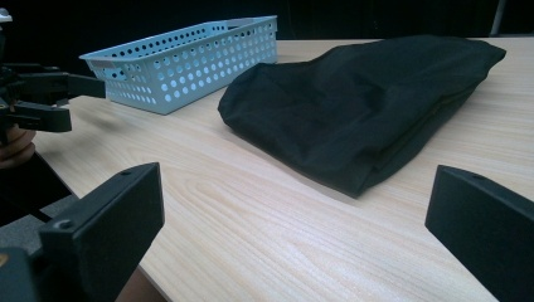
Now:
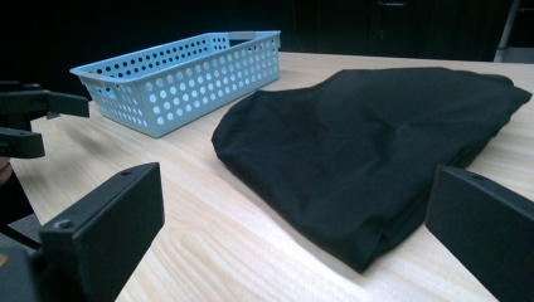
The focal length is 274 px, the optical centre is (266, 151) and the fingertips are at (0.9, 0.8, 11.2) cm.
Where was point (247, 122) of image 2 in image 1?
[250, 91]
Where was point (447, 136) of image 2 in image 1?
[430, 88]
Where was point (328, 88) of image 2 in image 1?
[323, 62]
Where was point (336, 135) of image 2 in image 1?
[331, 98]
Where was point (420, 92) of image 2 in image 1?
[406, 57]
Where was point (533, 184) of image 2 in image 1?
[506, 127]
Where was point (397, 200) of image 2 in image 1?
[385, 137]
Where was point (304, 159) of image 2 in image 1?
[303, 117]
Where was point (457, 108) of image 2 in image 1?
[440, 67]
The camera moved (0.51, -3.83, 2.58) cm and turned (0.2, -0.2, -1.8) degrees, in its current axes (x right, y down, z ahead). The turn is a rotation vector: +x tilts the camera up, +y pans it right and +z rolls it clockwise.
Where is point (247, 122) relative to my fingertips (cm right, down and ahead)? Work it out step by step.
Match in image 1: (250, 91)
Lens distortion: small
With the camera's turn undone = (250, 91) rotated by (-0.2, 0.2, 1.8) degrees = (253, 92)
Disparity in y = 92 - 122 = -30 px
Pixels from centre = 92 - 151 = -59 px
Depth = (focal length * move down - pixels from centre * move ahead) / disparity = (274 * (-3.83) - (-59) * 2.58) / (-30) = (-1049.42 - (-152.22)) / (-30) = -897.2 / (-30) = 29.9 cm
Right of the camera = (x - centre x) * depth / focal length = (247 - 266) * 29.9 / 274 = -2.1 cm
Down from the camera = (y - centre y) * depth / focal length = (122 - 151) * 29.9 / 274 = -3.2 cm
From the fingertips = (right, down, depth) - fingertips = (-2.1, -3.2, 29.9) - (0.9, 0.8, 11.2) = (-3.0, -4.0, 18.7) cm
Between the fingers? no
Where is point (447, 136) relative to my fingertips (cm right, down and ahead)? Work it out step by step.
Match in image 1: (430, 88)
Lens distortion: small
With the camera's turn undone = (430, 88) rotated by (-0.2, 0.2, 1.8) degrees = (433, 94)
Disparity in y = 94 - 136 = -42 px
Pixels from centre = 94 - 151 = -57 px
Depth = (focal length * move down - pixels from centre * move ahead) / disparity = (274 * (-3.83) - (-57) * 2.58) / (-42) = (-1049.42 - (-147.06)) / (-42) = -902.36 / (-42) = 21.5 cm
Right of the camera ≈ 14.4 cm
Down from the camera ≈ -1.2 cm
From the fingertips = (right, down, depth) - fingertips = (14.4, -1.2, 21.5) - (0.9, 0.8, 11.2) = (13.5, -2.0, 10.3) cm
Between the fingers? no
